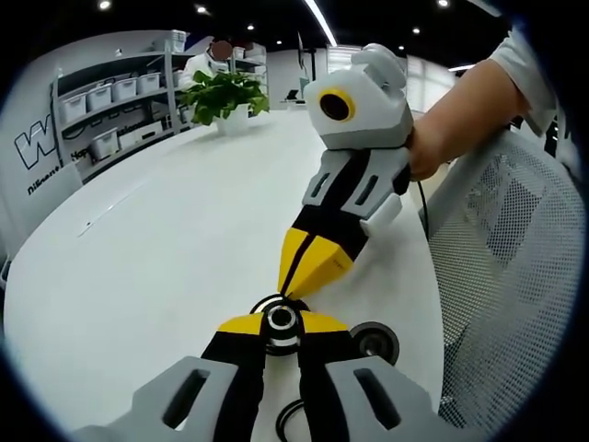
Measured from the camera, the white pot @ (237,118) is 0.689 m away.
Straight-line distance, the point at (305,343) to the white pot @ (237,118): 0.812 m.
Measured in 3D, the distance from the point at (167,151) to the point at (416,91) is 5.553 m.
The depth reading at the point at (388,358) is 0.092 m.
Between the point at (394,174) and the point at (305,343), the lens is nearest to the point at (305,343).
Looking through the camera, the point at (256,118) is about 1.130 m away.
